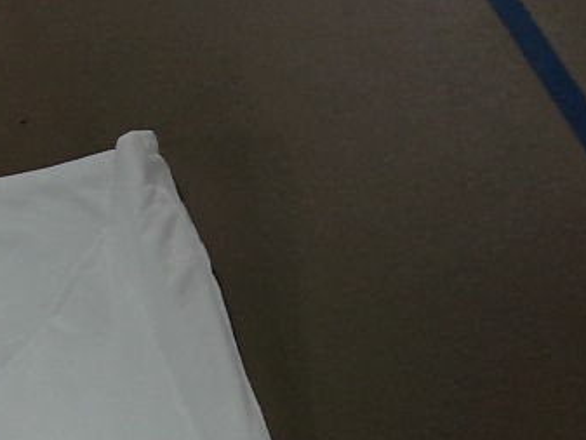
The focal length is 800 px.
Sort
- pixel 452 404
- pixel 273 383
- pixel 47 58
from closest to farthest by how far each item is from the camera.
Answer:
1. pixel 452 404
2. pixel 273 383
3. pixel 47 58

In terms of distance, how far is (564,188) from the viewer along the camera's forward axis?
0.313 m

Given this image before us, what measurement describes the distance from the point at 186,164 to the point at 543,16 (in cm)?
15.9

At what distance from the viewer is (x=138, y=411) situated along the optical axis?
33.4 centimetres

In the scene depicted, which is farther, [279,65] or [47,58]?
[47,58]

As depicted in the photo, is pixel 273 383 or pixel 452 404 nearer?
pixel 452 404

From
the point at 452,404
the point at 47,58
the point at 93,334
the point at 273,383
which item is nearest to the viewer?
the point at 452,404

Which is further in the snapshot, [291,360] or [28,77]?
[28,77]

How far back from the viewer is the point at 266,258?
339 mm

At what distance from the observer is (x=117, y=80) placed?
384 mm

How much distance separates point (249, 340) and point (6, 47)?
206 mm

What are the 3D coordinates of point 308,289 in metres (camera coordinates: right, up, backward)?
(0.006, -0.029, -0.331)

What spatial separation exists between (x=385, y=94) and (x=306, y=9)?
56 millimetres

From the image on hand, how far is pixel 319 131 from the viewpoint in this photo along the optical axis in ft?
1.140

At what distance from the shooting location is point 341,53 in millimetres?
353

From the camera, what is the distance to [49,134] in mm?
387

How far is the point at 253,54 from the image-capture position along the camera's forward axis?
366 millimetres

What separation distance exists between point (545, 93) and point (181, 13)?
0.550ft

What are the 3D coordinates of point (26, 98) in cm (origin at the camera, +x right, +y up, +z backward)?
(-13.4, 6.2, -39.6)

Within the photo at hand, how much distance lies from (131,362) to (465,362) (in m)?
0.138

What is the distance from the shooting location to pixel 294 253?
33.7 centimetres

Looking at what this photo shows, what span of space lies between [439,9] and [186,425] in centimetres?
20.2

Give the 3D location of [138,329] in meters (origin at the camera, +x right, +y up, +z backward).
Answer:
(-0.068, -0.048, -0.345)
